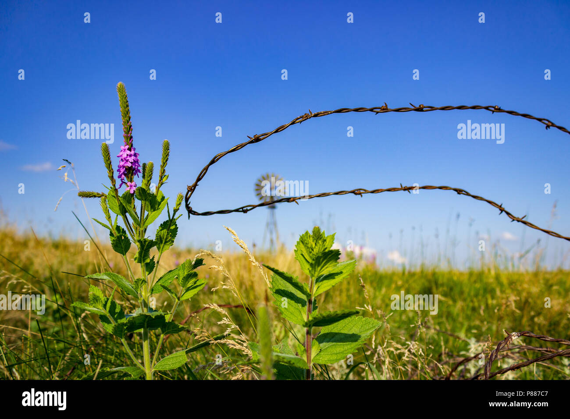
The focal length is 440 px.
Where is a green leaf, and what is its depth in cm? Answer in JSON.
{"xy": [343, 339], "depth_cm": 39.1}
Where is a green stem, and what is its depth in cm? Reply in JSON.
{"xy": [145, 329], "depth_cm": 44.7}
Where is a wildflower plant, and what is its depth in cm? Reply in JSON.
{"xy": [146, 265], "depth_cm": 46.2}
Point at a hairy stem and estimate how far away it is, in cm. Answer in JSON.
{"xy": [308, 335], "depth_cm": 38.5}
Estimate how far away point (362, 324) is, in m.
0.40
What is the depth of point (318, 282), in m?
0.39
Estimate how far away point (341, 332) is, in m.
0.40
